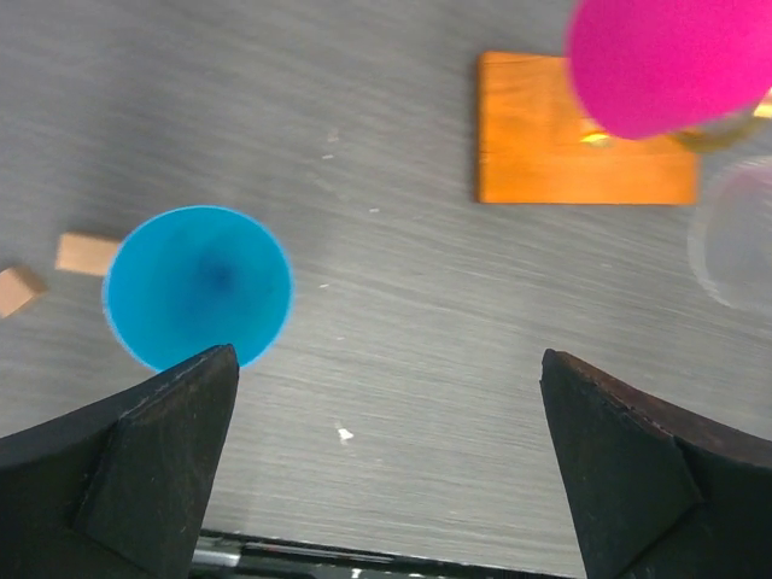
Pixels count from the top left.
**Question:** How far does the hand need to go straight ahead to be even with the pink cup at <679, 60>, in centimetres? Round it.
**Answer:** 12 cm

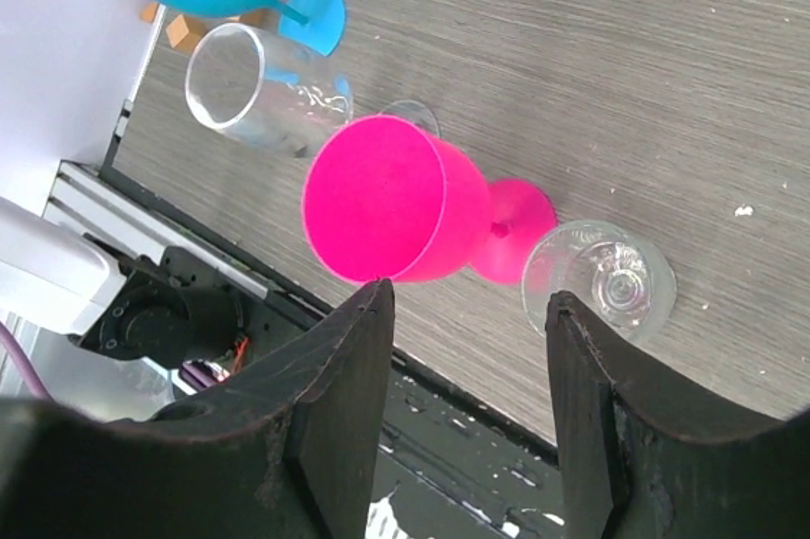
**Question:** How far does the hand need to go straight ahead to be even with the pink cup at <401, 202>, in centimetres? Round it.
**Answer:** 16 cm

